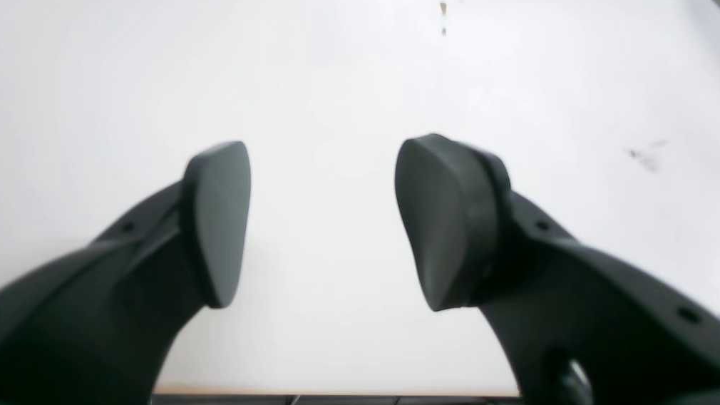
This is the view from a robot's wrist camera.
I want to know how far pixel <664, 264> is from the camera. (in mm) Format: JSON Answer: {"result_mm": 170}
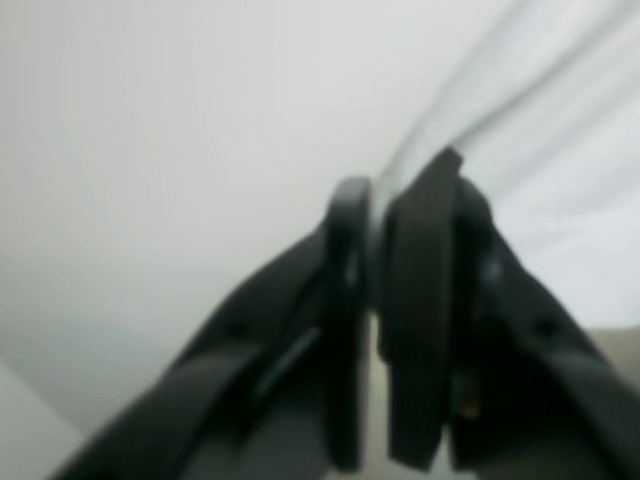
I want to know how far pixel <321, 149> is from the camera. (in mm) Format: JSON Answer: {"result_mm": 491}
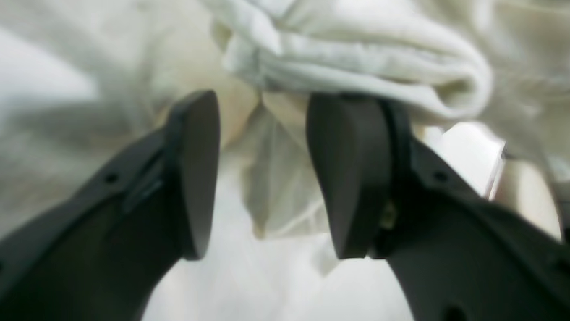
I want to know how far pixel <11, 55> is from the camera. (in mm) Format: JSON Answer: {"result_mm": 125}
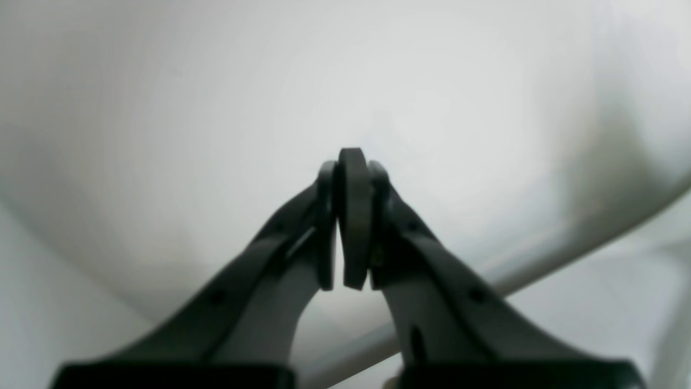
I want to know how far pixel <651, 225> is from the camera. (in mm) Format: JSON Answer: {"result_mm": 554}
